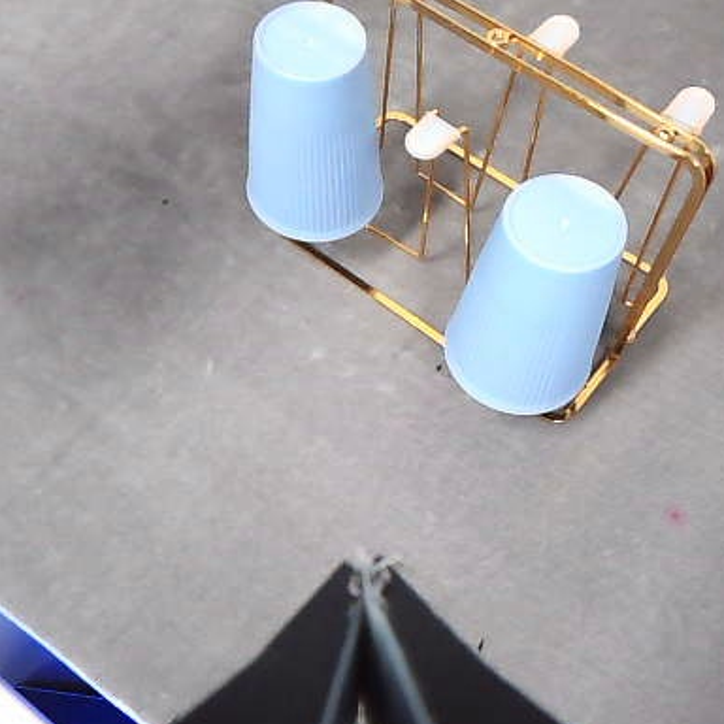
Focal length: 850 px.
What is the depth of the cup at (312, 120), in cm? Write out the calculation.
Actual size ~ 6.4 cm
Endpoints: (249, 120), (374, 120)
Size in the image = 374 - 249 = 125 px
Distance from the camera = focal length * actual size / size in the image = 850 * 6.4 / 125 = 43.5 cm
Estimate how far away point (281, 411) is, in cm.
49.7
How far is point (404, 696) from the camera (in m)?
0.091
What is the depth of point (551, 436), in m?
0.492
